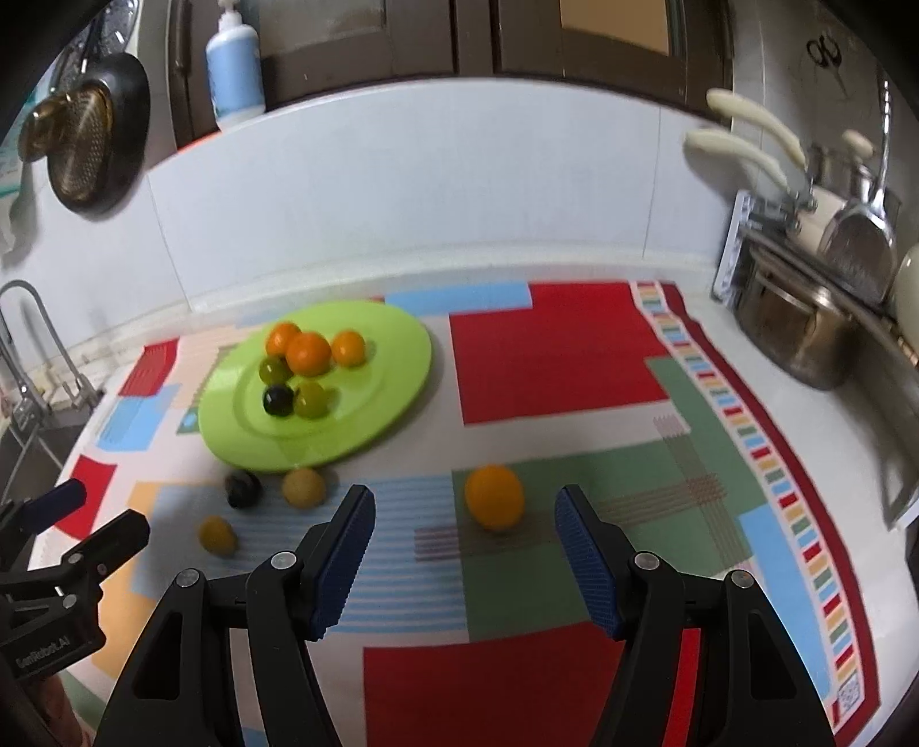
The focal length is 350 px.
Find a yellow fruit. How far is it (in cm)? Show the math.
Location: (493, 491)
Edge pixels: (494, 465), (494, 530)
Size in the image = 530 - 465 = 65 px
True size: about 3.6 cm
Depth = focal length * true size / size in the image = 350 * 3.6 / 65 = 19.4 cm
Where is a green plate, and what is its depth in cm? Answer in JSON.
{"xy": [371, 395], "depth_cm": 26.9}
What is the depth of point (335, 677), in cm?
12.9
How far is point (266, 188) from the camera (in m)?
0.280
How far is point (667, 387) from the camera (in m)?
0.274
